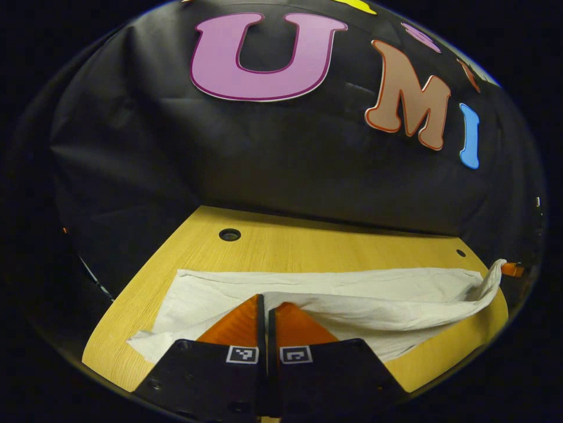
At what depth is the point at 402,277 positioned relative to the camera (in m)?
0.34

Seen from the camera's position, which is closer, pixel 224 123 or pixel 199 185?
pixel 224 123

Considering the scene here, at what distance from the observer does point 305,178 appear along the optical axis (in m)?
0.42

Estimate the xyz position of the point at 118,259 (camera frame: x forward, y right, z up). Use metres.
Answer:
(0.407, -0.511, -0.170)

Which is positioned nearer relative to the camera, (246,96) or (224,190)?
(246,96)

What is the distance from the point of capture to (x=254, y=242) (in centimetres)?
42.5

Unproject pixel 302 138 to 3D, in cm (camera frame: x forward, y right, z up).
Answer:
(35.1, 4.3, 16.5)

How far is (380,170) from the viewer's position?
393 mm

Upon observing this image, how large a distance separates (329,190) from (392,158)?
18.1 cm

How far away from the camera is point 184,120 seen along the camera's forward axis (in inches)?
12.47

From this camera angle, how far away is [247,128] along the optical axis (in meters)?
0.34

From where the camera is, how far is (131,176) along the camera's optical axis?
36.1cm

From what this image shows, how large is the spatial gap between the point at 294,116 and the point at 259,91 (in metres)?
0.09

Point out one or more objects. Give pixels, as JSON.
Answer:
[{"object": "white trousers", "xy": [339, 299]}]

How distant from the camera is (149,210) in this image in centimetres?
43.7

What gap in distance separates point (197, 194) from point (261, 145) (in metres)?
0.24

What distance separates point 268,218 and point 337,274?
0.27m

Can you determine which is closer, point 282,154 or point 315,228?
point 282,154
